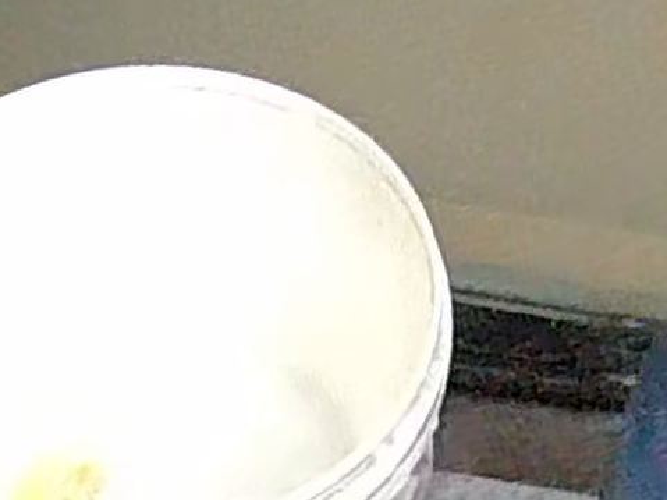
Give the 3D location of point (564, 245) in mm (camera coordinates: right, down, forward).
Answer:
(162, -2, 785)

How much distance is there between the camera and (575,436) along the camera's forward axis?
78.8 centimetres

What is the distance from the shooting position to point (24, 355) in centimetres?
70.8

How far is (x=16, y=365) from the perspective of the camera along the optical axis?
2.318ft

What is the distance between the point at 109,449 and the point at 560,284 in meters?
0.336

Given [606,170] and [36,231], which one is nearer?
[36,231]

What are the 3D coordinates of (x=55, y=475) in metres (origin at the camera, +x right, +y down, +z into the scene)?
(-0.189, 0.153, 0.736)

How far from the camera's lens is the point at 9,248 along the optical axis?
2.220 feet

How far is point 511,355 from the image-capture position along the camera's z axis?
80.3 centimetres

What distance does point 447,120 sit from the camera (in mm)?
820

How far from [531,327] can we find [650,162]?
0.141 m

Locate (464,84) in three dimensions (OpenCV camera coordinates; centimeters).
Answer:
(9.5, -12.0, 81.7)

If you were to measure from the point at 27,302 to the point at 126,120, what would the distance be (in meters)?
0.139

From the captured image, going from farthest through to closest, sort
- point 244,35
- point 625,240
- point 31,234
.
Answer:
point 244,35, point 625,240, point 31,234

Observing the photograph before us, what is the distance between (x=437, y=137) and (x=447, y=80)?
4.2cm

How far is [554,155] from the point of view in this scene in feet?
2.591

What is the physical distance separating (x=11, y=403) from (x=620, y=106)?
0.457m

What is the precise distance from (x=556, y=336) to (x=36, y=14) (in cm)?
43.6

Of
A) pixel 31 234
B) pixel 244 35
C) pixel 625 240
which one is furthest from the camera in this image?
pixel 244 35

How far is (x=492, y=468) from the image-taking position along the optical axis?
2.656ft

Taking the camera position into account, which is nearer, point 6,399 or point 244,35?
point 6,399

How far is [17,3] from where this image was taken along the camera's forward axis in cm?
78.5

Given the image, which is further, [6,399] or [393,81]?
[393,81]
